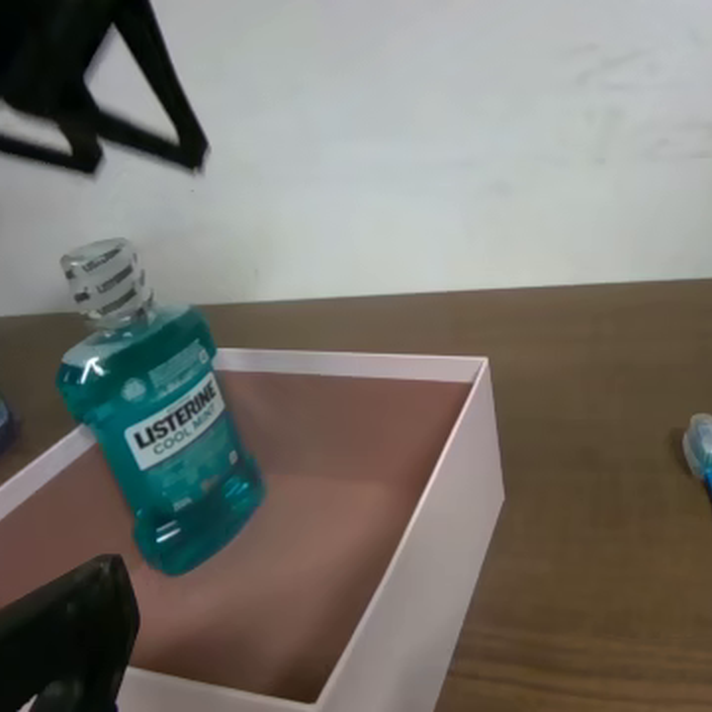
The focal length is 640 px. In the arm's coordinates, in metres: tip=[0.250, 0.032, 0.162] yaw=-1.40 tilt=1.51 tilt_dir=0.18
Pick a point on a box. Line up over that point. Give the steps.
Box: pixel (447, 582)
Going straight down, the gripper lands: below the picture
Error right in the picture: about -0.015 m
Error up in the picture: about 0.125 m
Picture right, in the arm's axes = (cos(yaw), sin(yaw)) = (cos(-1.40), sin(-1.40)) = (0.170, -0.985)
Picture up, in the arm's axes = (-sin(yaw), cos(yaw)) = (0.985, 0.170)
Move = error right * picture right + error up * picture up = -0.015 * (0.170, -0.985) + 0.125 * (0.985, 0.170) = (0.121, 0.036) m
New position = tip + move = (0.250, 0.032) + (0.121, 0.036) = (0.371, 0.068) m
Length of the move = sqrt(0.121^2 + 0.036^2) = 0.126 m
Lined up before the move (within 0.02 m)? 0.126 >= 0.02, so no
